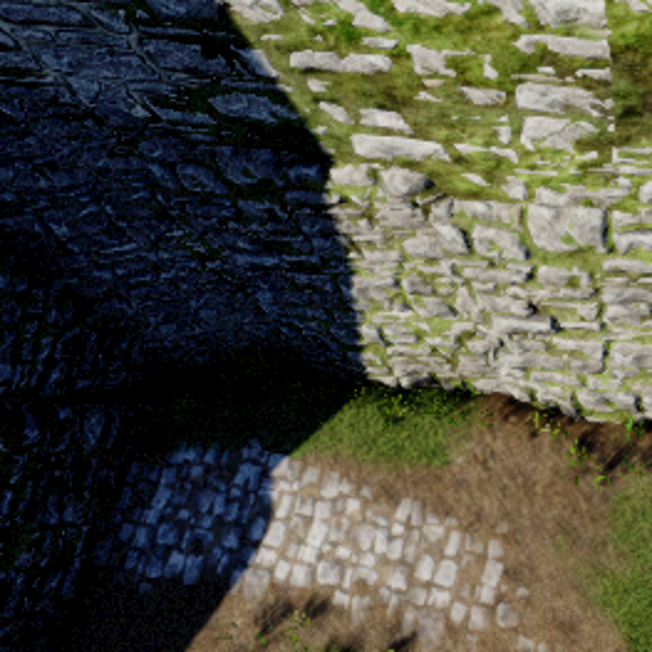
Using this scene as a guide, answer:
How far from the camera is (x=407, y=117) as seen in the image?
7415mm

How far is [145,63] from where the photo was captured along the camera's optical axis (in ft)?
26.1

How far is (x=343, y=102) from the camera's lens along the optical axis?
7.52m

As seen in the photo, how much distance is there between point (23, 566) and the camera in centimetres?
1364

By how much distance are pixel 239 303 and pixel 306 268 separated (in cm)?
203

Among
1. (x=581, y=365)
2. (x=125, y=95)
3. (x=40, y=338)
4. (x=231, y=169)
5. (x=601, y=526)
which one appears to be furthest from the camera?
(x=40, y=338)

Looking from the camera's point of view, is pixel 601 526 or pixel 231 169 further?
pixel 601 526

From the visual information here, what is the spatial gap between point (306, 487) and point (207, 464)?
1792 mm

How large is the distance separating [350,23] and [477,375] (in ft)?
24.6

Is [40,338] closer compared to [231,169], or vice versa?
[231,169]

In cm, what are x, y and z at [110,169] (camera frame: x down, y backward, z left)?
(-204, -1055, 262)

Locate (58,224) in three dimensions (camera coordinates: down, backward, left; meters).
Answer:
(-1.51, -11.75, 3.51)

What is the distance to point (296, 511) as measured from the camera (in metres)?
13.7

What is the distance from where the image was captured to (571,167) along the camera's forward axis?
24.3ft

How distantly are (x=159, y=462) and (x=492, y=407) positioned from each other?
5.61 meters

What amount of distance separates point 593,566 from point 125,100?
8854mm

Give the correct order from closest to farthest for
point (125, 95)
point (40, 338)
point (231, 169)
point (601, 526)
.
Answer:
point (125, 95), point (231, 169), point (601, 526), point (40, 338)

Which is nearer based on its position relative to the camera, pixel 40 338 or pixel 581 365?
pixel 581 365

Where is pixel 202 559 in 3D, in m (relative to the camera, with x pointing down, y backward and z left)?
(3.37, -14.05, 1.71)

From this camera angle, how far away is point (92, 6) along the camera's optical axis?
7174 mm

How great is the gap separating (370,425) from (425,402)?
945mm

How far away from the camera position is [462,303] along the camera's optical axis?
35.4 ft

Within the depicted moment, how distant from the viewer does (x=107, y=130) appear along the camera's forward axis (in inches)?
382
